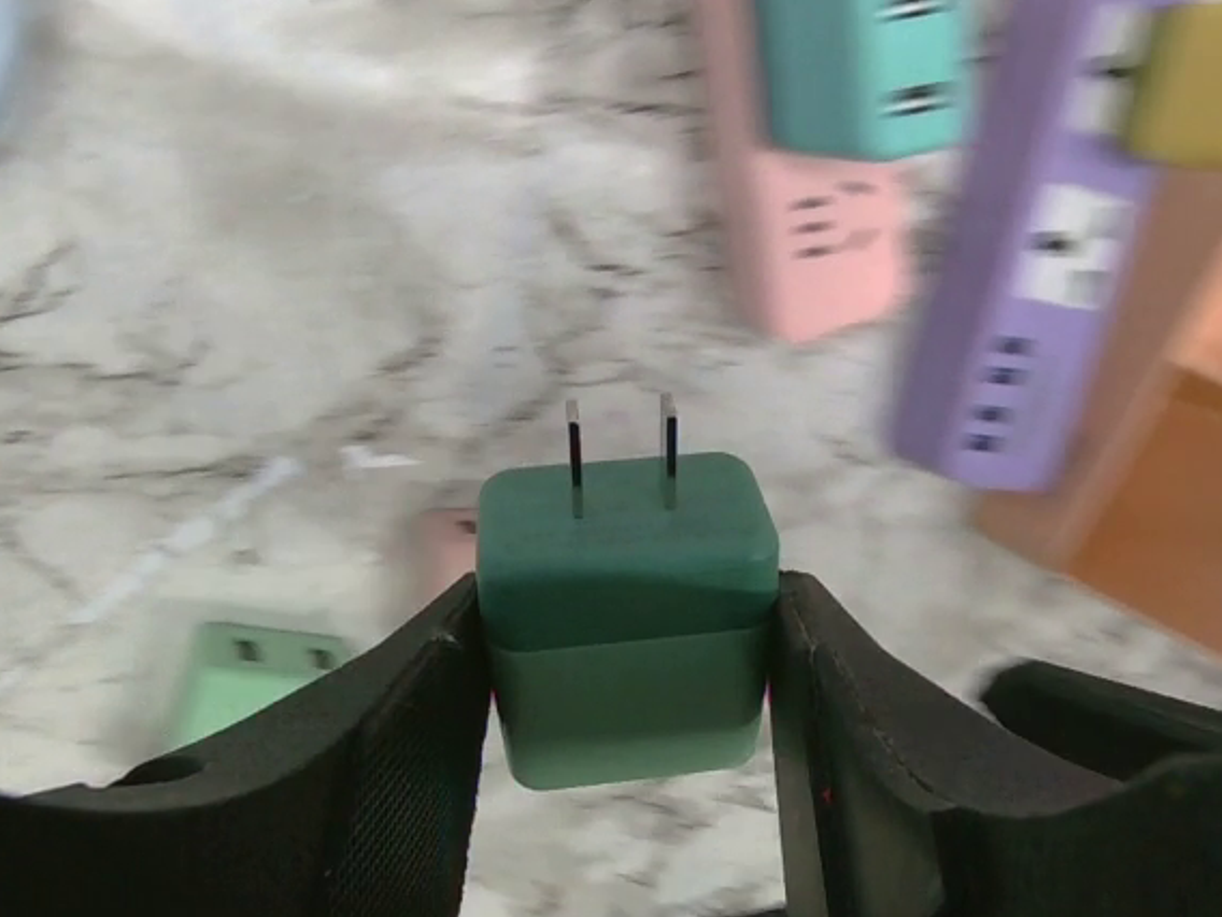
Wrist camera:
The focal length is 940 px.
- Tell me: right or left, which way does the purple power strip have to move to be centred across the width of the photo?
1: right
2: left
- 2
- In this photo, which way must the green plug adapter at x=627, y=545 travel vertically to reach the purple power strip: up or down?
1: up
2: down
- 1
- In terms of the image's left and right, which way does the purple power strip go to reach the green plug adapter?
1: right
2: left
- 2
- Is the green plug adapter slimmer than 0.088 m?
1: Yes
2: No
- 1
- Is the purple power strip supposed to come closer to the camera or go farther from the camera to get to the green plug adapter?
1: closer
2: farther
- 1
